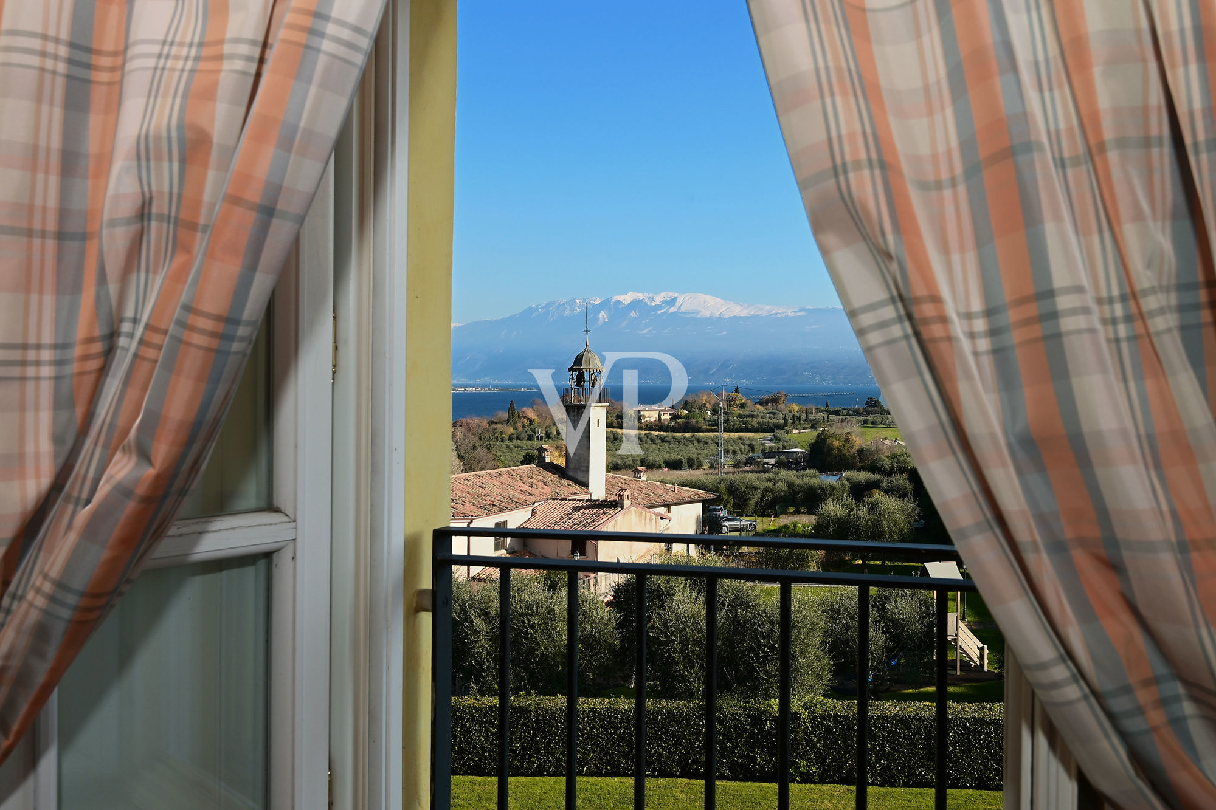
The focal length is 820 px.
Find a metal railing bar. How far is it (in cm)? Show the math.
Position in the image: (712, 572)
Opposite edges: (435, 557), (975, 590)
Apparent size = √((975 − 435)² + (590 − 557)²) = 541 px
True size ≈ 105.0 cm
Depth = focal length × true size ÷ apparent size = 820 × 105.0 ÷ 541 = 159.1 cm
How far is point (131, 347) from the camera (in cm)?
136.9
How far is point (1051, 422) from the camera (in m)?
1.346
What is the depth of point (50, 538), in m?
1.362
